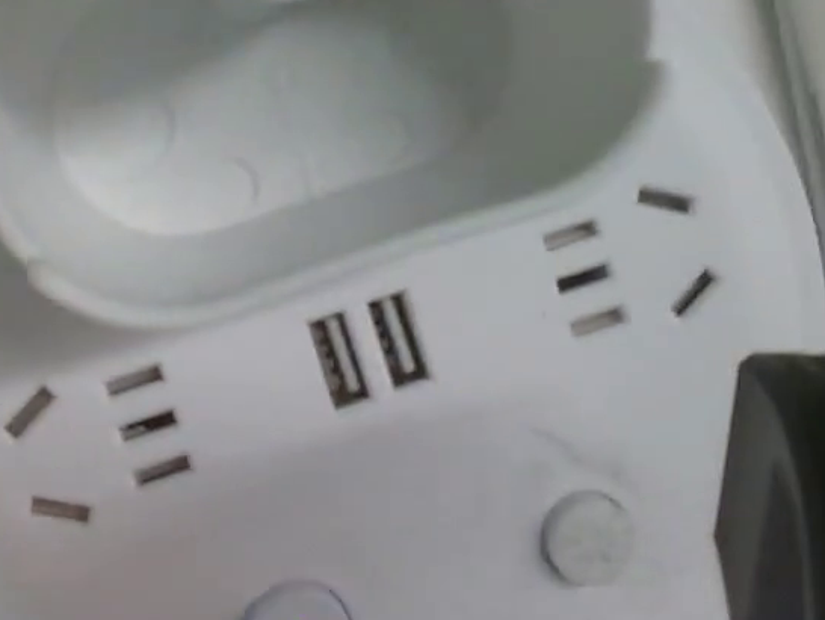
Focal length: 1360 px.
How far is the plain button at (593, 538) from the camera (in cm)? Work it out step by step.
Actual size ≈ 1.3 cm
Edges: (541, 538), (633, 538)
Size in pixels = 633 − 541 = 92 px
Distance from the camera = focal length × actual size / size in pixels = 1360 × 1.3 / 92 = 19.2 cm
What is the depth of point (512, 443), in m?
0.19
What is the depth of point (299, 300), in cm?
18.5
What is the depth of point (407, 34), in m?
0.19
